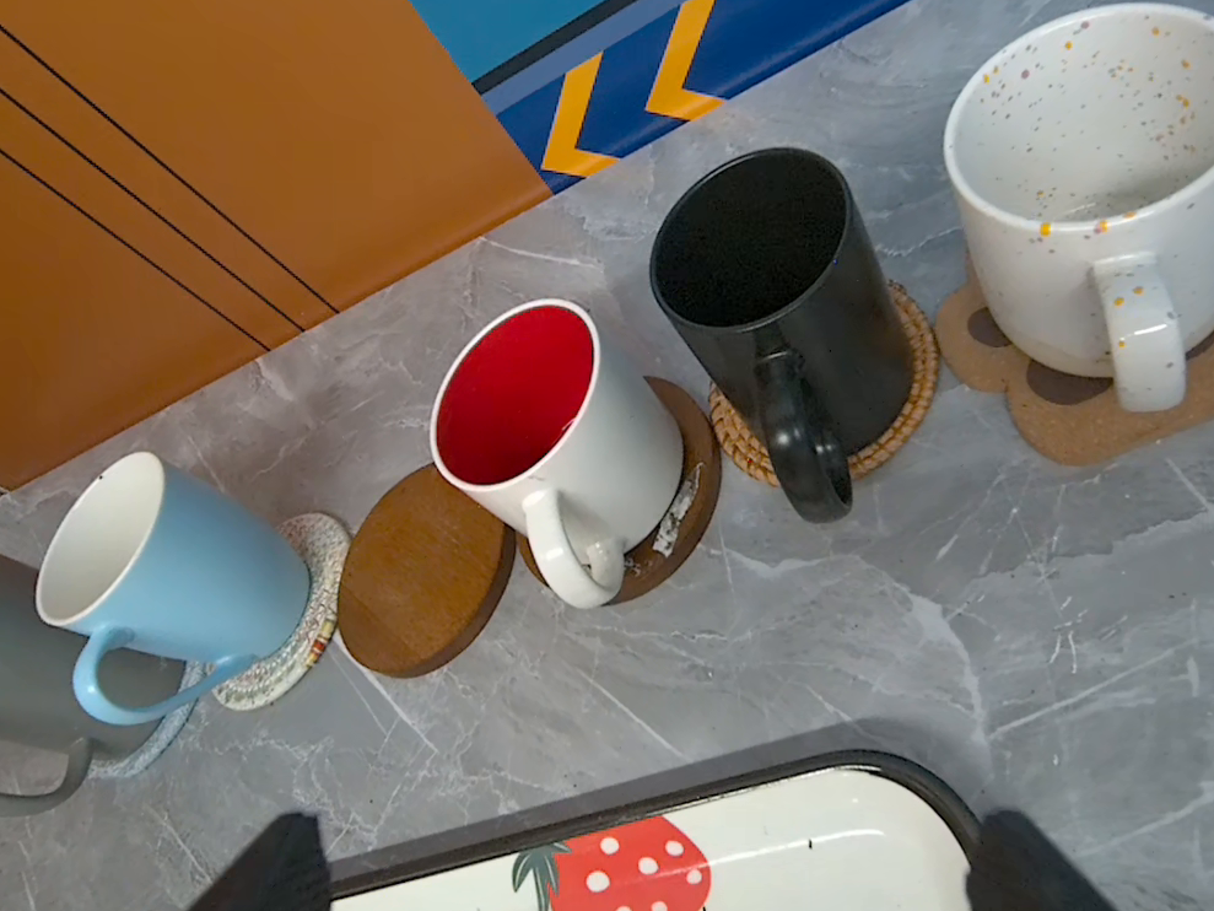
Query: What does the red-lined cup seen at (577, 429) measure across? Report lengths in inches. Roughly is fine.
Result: 3 inches.
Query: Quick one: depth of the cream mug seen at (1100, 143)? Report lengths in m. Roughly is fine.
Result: 0.32 meters.
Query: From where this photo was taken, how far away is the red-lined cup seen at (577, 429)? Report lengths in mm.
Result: 311 millimeters.
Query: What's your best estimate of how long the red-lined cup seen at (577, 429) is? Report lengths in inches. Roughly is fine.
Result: 4 inches.
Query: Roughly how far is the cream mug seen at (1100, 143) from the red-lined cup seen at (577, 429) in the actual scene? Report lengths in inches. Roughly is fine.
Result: 9 inches.
